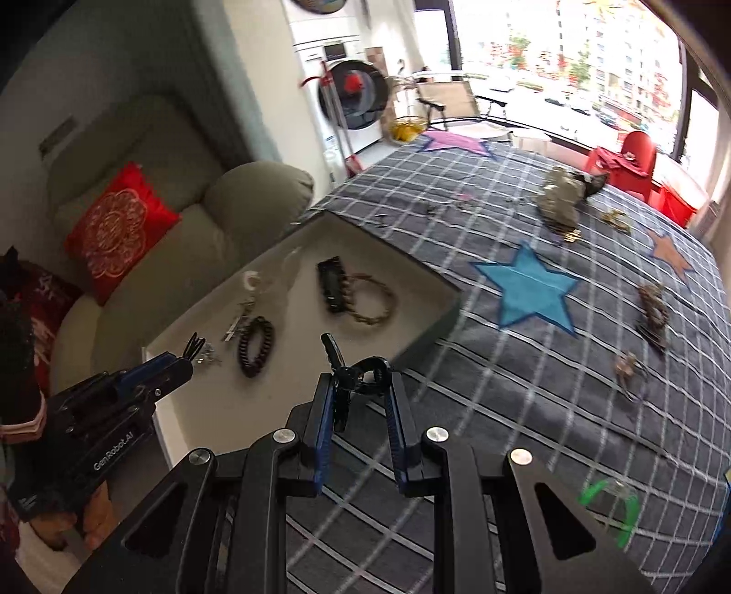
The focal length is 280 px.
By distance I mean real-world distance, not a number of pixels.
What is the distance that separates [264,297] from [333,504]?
22.6 centimetres

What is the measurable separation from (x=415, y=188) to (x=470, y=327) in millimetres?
253

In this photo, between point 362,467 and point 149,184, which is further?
point 149,184

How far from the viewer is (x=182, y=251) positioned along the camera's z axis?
1.930 feet

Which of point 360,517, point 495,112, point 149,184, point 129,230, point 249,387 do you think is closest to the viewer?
point 360,517

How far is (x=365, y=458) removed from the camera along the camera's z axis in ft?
0.635

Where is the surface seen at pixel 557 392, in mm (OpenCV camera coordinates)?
(169, 68, 187)

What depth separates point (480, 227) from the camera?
1.043ft

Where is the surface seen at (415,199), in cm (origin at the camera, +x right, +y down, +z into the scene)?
(8.3, -16.1, 37.5)

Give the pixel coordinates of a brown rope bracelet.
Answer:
(373, 299)

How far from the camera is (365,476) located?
18.5 centimetres

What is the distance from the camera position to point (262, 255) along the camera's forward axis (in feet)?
1.042

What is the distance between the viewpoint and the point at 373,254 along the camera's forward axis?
29.8cm

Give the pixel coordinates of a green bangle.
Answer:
[615, 507]

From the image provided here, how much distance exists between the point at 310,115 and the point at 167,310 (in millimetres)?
1031

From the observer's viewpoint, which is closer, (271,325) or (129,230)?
(271,325)

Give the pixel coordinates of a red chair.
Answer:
(626, 165)

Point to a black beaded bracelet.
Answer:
(256, 345)

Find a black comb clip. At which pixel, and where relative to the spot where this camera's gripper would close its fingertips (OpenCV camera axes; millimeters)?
(331, 283), offset (-28, -65, 160)

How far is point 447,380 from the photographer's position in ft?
0.716

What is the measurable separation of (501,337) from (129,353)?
731mm

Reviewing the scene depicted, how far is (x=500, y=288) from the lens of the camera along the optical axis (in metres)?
0.261
